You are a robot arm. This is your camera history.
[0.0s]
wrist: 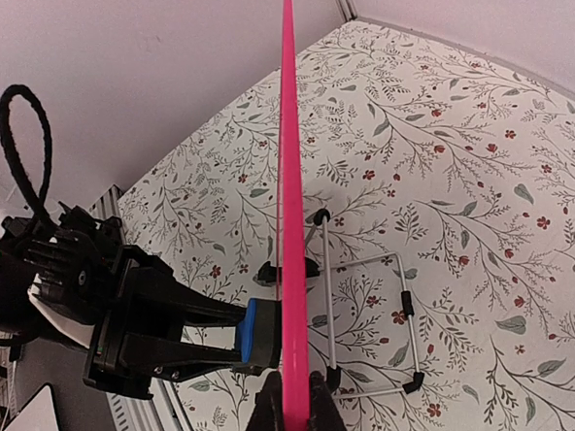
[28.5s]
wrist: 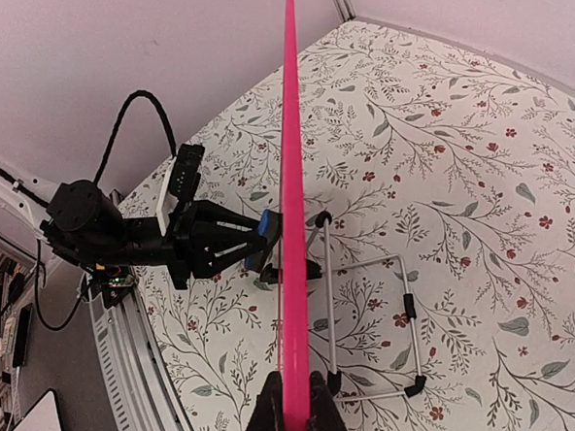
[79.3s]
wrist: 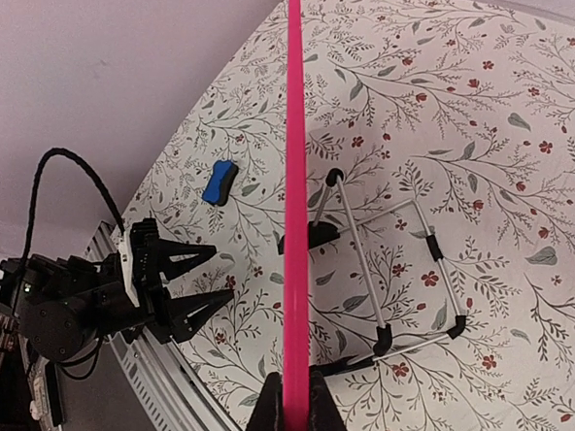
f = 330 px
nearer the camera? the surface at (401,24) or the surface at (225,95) The surface at (401,24) is nearer.
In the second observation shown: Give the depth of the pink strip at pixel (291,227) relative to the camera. 10 centimeters or so.
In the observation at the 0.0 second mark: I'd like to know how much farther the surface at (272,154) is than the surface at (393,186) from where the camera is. About 13 centimeters further away.
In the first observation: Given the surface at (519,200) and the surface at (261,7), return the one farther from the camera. I'd go with the surface at (261,7).
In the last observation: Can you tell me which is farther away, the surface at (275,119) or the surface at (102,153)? Looks like the surface at (102,153).
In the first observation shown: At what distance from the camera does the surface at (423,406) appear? Depth: 26 centimeters.
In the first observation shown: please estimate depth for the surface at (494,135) Close to 38 centimeters.
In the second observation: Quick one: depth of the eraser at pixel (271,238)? Looks like 35 centimeters.
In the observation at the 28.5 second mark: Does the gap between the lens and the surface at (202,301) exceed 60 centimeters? no
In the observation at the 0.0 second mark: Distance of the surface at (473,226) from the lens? Close to 34 centimeters.
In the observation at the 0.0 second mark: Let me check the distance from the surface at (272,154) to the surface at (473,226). It comes to 33 centimeters.
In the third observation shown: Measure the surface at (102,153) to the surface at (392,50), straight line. Just about 59 centimeters.
